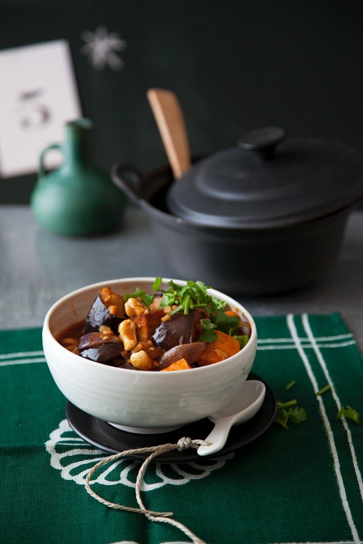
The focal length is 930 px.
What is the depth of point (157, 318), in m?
0.70
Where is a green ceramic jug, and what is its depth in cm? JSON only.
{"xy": [76, 189], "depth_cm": 115.7}
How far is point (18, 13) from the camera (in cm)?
125.9
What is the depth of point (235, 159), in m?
0.97
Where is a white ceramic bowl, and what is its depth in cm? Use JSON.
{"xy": [140, 386], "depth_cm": 63.1}
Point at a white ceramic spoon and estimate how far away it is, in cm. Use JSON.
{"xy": [234, 415], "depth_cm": 67.6}
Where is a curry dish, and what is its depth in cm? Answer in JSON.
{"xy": [158, 328], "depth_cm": 67.7}
